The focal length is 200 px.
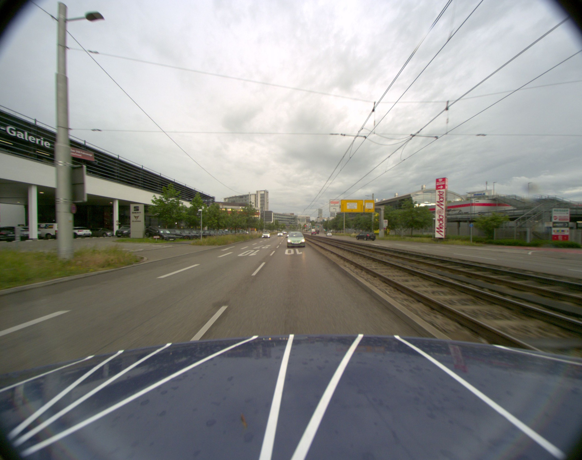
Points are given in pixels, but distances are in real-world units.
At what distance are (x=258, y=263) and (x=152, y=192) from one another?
132 feet

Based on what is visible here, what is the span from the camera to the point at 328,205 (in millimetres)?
44205

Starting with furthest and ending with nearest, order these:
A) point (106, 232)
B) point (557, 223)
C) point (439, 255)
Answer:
point (106, 232) > point (557, 223) > point (439, 255)

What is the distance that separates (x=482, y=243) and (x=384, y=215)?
2103cm

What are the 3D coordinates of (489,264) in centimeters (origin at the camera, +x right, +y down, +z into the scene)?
(955, 158, 987)

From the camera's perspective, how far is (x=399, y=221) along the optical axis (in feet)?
134

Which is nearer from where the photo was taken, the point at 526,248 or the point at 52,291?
the point at 52,291

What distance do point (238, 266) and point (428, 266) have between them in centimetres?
867

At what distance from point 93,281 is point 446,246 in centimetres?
3094

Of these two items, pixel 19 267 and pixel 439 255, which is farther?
pixel 439 255

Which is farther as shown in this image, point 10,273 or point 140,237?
point 140,237

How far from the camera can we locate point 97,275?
8.46m

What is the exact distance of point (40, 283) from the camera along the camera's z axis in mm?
6861

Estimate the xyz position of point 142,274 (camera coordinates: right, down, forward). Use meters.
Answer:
(-6.51, 1.84, 8.89)

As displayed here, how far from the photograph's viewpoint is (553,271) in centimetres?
868

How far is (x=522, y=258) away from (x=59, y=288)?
24.0 m

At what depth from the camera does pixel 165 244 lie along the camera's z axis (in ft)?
73.6

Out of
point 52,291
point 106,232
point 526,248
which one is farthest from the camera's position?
point 106,232

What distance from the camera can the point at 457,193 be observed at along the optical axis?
74.7 m

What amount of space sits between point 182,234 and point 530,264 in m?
34.9

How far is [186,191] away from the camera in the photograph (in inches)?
2099

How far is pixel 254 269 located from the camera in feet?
29.9

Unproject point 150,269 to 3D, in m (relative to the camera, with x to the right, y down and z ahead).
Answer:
(-6.94, 1.83, 9.98)
